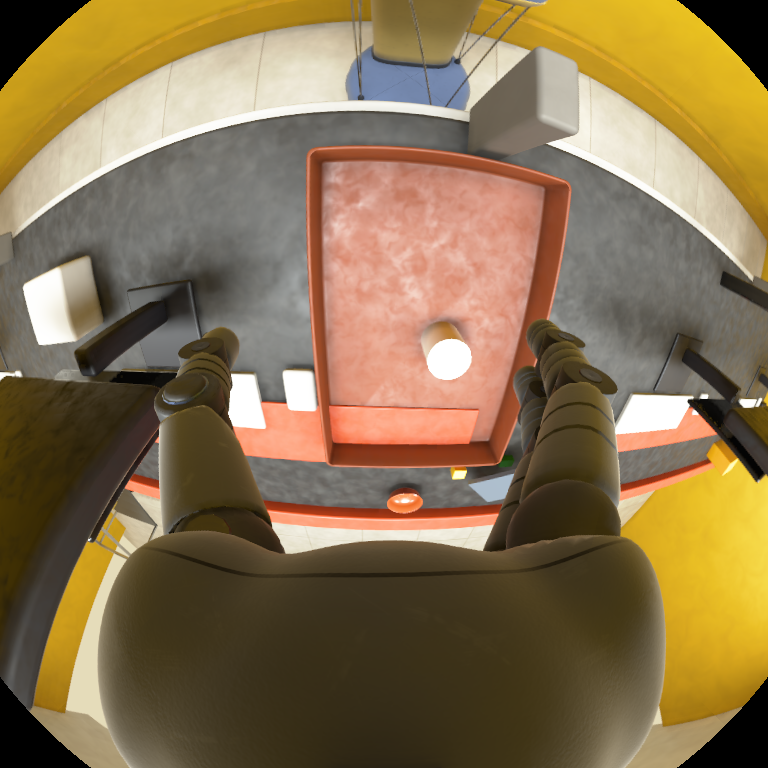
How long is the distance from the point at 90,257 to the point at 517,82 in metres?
1.046

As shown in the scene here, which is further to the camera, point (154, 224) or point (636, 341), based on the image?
point (636, 341)

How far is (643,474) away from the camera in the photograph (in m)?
1.058

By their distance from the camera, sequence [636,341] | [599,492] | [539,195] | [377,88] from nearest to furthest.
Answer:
[599,492] < [539,195] < [636,341] < [377,88]

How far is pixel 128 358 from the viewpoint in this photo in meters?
0.657

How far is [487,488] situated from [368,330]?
616mm

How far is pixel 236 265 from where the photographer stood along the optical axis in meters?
0.549

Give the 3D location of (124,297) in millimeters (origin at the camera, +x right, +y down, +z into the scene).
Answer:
(-720, -240, 555)

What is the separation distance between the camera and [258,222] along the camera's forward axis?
19.78 inches

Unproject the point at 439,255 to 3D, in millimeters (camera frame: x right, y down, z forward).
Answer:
(114, -263, 549)

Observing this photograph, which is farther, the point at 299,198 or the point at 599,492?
the point at 299,198

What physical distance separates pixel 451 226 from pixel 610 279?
1.496ft

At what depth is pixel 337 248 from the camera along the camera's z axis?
0.539 m

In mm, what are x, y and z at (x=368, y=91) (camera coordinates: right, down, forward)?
(-64, -1200, 762)

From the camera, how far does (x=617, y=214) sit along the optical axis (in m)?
0.466

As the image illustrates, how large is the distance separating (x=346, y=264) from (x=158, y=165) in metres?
0.542

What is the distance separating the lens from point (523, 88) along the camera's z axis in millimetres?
191

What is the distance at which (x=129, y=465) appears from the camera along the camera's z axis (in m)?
0.209

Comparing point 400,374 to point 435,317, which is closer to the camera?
point 435,317

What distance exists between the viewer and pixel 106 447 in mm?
182

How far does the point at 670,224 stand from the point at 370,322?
0.925m

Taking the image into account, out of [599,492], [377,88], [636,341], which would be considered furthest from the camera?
[377,88]

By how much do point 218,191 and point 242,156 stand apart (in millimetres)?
91
